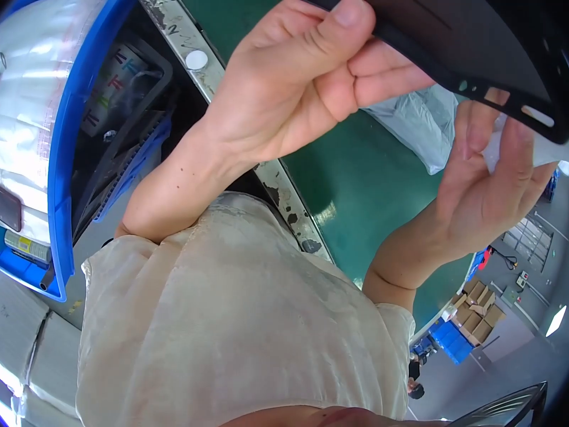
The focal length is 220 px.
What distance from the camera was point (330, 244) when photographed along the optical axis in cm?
47.2

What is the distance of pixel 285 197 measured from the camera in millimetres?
356

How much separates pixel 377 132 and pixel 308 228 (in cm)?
22.6

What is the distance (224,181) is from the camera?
6.41 inches

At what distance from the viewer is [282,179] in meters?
0.34

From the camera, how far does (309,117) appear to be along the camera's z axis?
0.366 ft

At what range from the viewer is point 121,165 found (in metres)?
0.50

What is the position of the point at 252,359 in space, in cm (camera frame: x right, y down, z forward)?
(-2.3, 11.3, 14.1)

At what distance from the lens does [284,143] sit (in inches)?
4.86

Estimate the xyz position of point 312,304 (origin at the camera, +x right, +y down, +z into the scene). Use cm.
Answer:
(3.1, 9.7, 21.7)

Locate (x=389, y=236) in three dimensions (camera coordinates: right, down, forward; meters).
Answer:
(0.140, 0.030, 0.265)

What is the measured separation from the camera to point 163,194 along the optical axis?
0.17 m

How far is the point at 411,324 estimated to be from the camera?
24.3 centimetres
